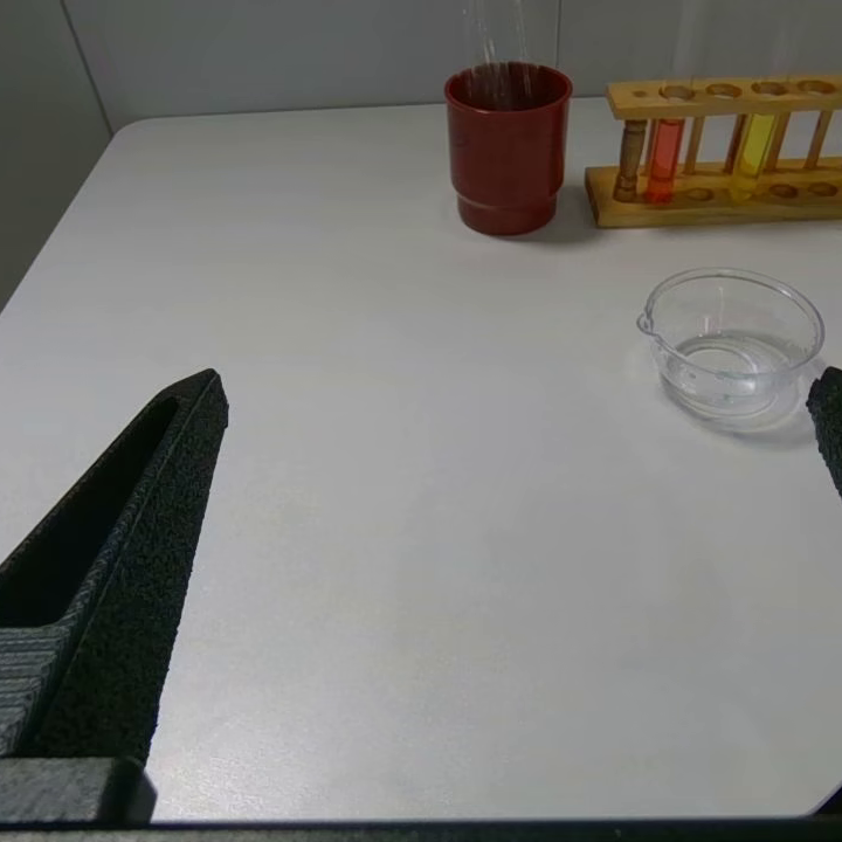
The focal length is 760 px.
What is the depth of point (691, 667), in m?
0.29
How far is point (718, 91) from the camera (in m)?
0.47
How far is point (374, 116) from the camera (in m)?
0.66
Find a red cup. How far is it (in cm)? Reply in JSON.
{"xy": [499, 185], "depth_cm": 49.3}
